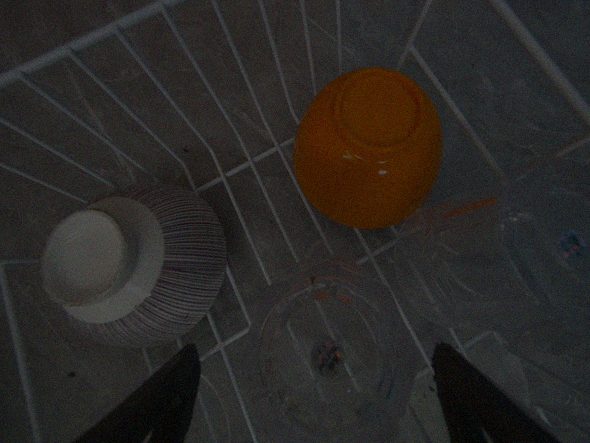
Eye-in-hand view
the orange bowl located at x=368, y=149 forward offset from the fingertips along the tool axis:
8.5 cm.
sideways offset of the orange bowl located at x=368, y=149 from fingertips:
3.3 cm right.
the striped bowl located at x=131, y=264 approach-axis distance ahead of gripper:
5.3 cm.
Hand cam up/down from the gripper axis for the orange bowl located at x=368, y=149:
Up.
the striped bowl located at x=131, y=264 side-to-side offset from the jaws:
10.3 cm left.
